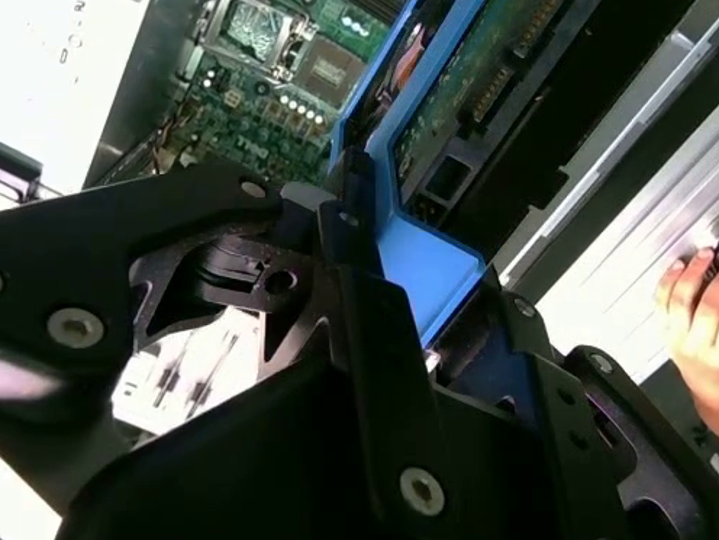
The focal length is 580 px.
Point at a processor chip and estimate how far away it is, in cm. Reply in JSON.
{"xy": [329, 73], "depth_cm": 42.6}
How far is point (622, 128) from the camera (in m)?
0.290
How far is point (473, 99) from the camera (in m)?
0.126
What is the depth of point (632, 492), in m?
0.103
